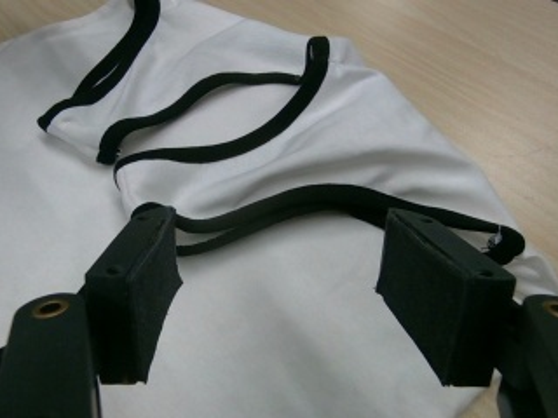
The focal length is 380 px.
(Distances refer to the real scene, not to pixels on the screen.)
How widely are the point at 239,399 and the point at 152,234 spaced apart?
0.083 m

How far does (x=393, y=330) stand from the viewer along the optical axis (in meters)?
0.155

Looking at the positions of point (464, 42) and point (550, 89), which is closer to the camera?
point (550, 89)

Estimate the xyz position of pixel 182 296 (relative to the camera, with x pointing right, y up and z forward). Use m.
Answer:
(-0.040, -0.036, 0.153)

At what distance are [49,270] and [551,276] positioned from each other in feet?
0.713

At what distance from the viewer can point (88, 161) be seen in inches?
7.54

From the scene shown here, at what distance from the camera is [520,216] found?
0.646 feet

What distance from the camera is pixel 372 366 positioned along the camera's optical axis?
14.5cm

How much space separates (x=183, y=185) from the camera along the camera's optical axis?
180 millimetres

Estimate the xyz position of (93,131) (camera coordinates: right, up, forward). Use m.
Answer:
(-0.105, 0.044, 0.204)

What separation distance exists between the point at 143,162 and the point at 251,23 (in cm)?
16.4

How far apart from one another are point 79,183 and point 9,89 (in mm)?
98

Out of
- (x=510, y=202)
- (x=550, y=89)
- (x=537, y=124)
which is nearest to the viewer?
(x=510, y=202)

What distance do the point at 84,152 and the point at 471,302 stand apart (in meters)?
0.192

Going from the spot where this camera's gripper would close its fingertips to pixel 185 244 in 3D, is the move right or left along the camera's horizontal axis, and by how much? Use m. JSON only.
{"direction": "left", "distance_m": 0.039}

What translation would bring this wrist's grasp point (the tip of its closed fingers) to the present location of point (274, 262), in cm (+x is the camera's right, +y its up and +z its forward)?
(0.0, -1.7, 5.4)

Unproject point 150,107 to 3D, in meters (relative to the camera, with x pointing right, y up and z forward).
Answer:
(-0.076, 0.061, 0.219)

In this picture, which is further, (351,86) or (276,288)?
(351,86)

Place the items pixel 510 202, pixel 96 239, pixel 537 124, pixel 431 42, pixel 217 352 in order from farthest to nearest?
1. pixel 431 42
2. pixel 537 124
3. pixel 510 202
4. pixel 96 239
5. pixel 217 352

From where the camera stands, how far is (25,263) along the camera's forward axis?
0.155 meters

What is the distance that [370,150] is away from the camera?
18.8 centimetres

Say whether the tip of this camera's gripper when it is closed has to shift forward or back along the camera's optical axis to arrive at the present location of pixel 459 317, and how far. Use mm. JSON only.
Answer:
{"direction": "back", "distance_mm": 40}

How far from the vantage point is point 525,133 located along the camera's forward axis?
0.772ft

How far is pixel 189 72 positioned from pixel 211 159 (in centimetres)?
8.4

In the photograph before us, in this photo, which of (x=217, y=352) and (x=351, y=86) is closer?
(x=217, y=352)

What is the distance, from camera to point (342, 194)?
179 mm

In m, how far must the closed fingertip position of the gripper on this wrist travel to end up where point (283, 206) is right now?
0.064
